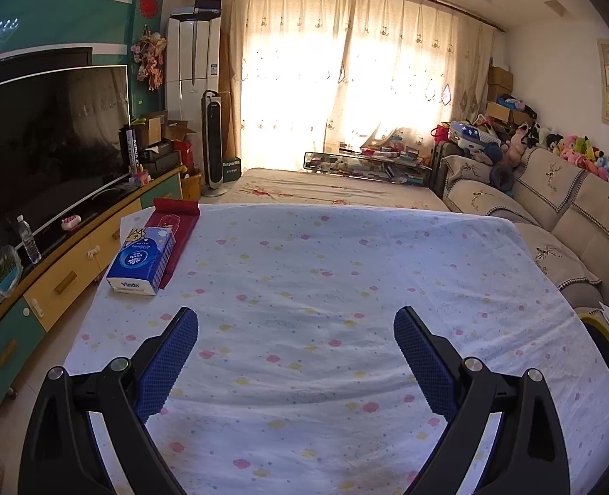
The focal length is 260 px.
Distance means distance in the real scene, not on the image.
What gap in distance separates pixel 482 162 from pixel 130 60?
10.288 ft

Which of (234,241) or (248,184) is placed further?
(248,184)

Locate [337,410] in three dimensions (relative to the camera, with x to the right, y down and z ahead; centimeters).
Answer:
(2.2, 10.2, 13.6)

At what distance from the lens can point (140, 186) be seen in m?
1.40

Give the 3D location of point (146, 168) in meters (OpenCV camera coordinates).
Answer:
(-1.141, -0.570, 1.543)

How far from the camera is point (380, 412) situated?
134 mm

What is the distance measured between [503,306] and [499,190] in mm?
2074

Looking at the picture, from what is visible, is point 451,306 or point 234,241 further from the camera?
point 234,241

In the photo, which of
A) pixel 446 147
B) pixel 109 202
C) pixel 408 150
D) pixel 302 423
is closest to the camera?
pixel 302 423

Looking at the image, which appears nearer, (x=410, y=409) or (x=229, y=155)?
(x=410, y=409)

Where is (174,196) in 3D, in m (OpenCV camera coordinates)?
(-1.019, -0.397, 1.800)

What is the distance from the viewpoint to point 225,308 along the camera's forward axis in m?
0.20

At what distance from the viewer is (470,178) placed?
1.70 meters

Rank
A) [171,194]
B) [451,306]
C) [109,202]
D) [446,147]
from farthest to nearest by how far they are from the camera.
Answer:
[446,147] > [171,194] > [109,202] > [451,306]

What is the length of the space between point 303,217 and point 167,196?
175.2 cm

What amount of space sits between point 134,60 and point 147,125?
73.9 cm

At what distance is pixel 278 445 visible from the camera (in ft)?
0.37

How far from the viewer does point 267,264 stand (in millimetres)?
255

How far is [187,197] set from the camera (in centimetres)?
202.5

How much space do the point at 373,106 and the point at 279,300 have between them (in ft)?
8.85

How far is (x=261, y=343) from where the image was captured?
0.18 meters

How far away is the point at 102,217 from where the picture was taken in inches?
42.98

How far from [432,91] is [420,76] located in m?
0.21
